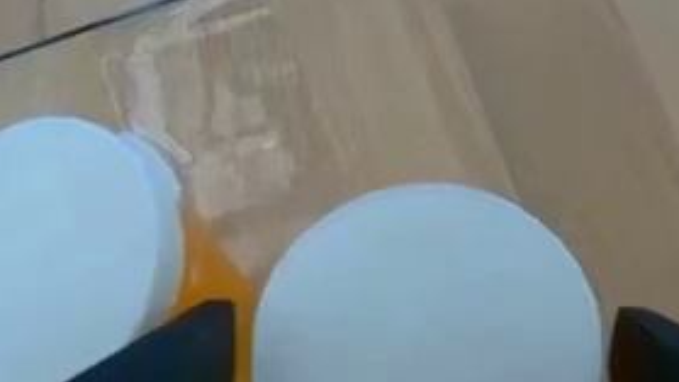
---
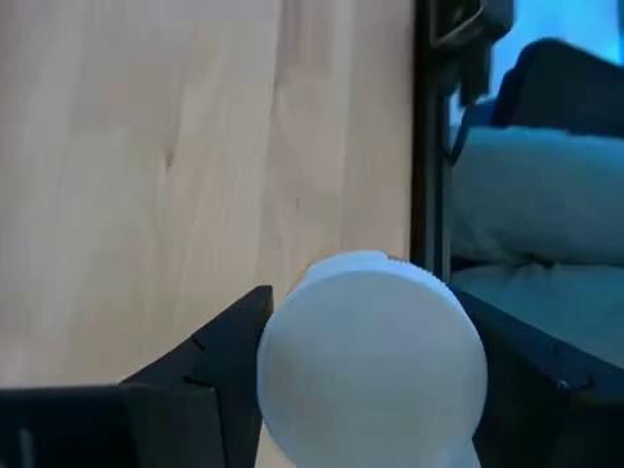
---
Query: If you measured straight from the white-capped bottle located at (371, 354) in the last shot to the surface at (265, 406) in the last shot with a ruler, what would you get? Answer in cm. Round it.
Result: roughly 2 centimetres
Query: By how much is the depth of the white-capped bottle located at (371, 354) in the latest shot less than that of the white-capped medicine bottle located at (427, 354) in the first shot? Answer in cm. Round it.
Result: 3 centimetres
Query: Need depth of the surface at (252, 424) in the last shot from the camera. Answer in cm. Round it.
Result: roughly 8 centimetres
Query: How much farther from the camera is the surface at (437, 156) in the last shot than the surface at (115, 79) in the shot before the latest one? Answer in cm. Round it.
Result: 7 centimetres
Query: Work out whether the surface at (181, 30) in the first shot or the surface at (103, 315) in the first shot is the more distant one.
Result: the surface at (181, 30) in the first shot
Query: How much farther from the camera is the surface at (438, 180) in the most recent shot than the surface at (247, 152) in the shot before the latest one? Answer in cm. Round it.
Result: 8 centimetres
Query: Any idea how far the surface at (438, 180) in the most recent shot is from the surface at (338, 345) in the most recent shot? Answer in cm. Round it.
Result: roughly 22 centimetres
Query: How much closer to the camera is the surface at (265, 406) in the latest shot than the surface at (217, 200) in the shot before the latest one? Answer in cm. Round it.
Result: 11 centimetres
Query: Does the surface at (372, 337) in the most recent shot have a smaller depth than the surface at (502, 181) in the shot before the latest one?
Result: yep
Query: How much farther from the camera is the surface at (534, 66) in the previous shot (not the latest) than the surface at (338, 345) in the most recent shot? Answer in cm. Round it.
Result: 16 centimetres
